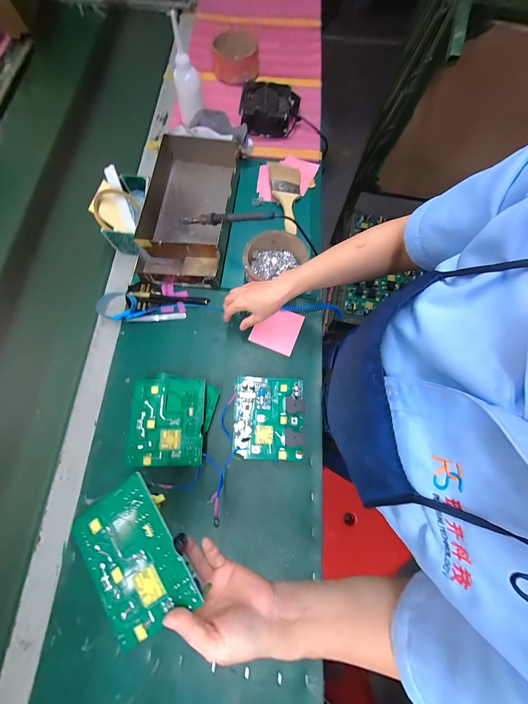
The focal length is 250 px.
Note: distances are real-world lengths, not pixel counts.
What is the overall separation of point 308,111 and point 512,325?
0.766 metres

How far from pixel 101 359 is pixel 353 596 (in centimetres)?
51.5

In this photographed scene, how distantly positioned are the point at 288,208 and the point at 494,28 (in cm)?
48.2

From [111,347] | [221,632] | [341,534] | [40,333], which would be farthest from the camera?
[341,534]

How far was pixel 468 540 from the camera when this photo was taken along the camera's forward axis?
0.165 meters

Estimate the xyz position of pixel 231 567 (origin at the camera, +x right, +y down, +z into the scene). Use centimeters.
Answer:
(-3.5, 23.1, 26.6)

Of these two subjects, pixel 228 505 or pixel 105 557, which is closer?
pixel 105 557

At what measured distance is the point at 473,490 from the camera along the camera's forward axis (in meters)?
0.166

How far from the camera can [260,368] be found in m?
0.470

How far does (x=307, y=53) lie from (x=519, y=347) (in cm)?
105.0

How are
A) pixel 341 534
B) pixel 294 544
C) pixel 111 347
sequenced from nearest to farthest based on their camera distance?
1. pixel 294 544
2. pixel 111 347
3. pixel 341 534

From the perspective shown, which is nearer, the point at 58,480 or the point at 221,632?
the point at 221,632

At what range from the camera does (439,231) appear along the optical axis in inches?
9.48

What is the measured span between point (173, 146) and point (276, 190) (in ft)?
0.791

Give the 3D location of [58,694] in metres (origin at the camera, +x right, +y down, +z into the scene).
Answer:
(-0.275, 0.457, 0.331)

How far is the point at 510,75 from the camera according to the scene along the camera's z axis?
1.752 ft

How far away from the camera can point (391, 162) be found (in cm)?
82.8

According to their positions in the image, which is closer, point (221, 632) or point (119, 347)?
point (221, 632)

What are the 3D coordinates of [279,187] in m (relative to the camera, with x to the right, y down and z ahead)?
(0.034, -0.368, 0.555)

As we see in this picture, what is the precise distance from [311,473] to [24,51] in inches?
53.82

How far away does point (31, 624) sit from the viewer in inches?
14.02

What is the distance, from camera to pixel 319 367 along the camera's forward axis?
1.547ft

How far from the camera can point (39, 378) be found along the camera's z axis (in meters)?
0.481
